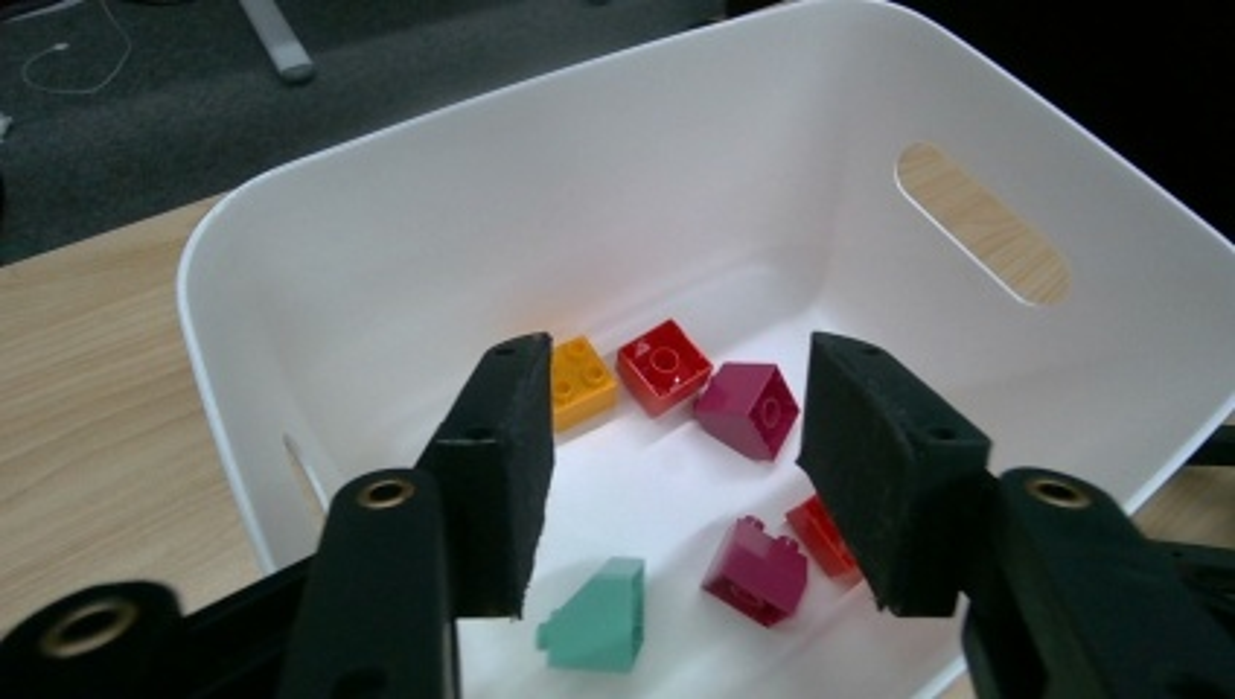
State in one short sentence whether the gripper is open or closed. The gripper is open.
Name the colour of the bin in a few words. White
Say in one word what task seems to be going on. Picking
Wider than 0.7 inches? I mean the magenta brick at (755, 569). Answer yes or no. yes
